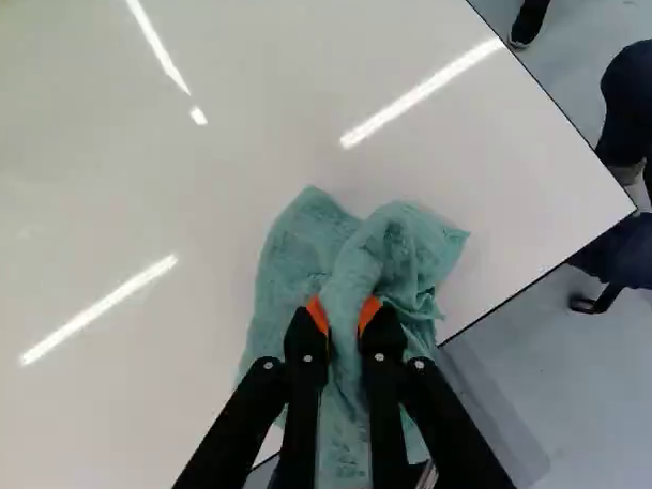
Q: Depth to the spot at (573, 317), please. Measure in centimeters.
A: 86.1 cm
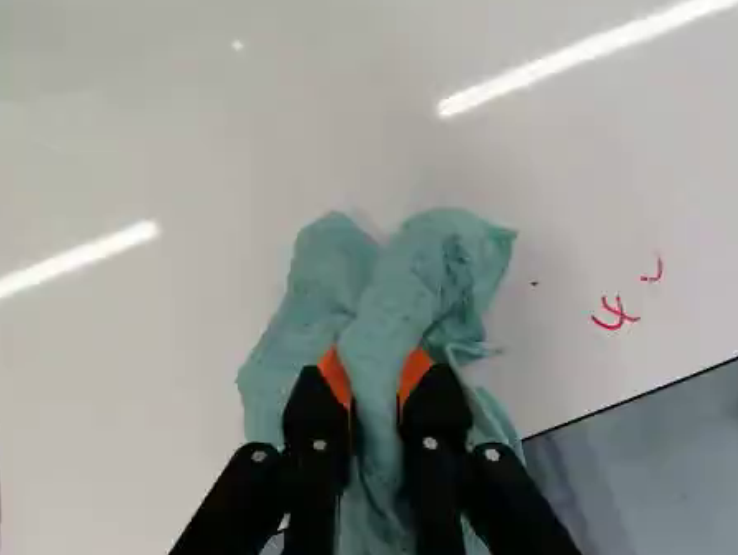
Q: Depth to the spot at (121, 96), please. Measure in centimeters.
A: 30.9 cm
